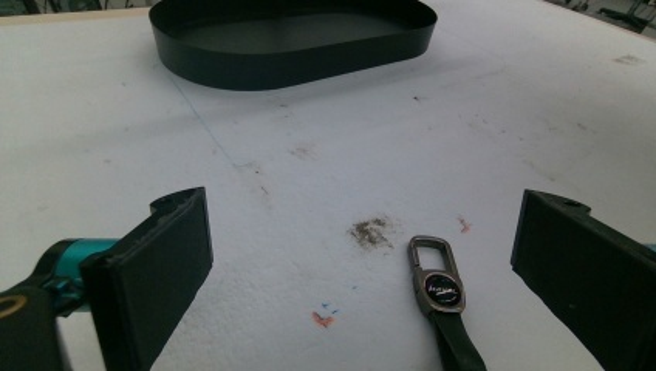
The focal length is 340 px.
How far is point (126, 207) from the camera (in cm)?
17.1
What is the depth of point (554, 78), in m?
0.359
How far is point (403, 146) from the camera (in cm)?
23.7
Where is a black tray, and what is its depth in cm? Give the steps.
Location: (235, 44)
Edge pixels: (157, 44), (427, 44)
Apparent span = 427 - 157 = 270 px
Physical span ≈ 25.4 cm
Distance from the camera = focal length × physical span / apparent span = 340 × 25.4 / 270 = 32.0 cm
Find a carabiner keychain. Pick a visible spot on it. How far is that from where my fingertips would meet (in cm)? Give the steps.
Where the fingertips would meet: at (356, 207), depth ≈ 11.4 cm
Carabiner keychain: at (435, 282), depth ≈ 15.3 cm
Ahead = object depth - fingertip depth = 15.3 - 11.4 = 3.9 cm
Right of the fingertips ≈ 3.9 cm
Down from the fingertips ≈ 3.7 cm
Distance = √(ahead² + right² + down²) = √(3.9² + 3.9² + 3.7²) = 6.6 cm
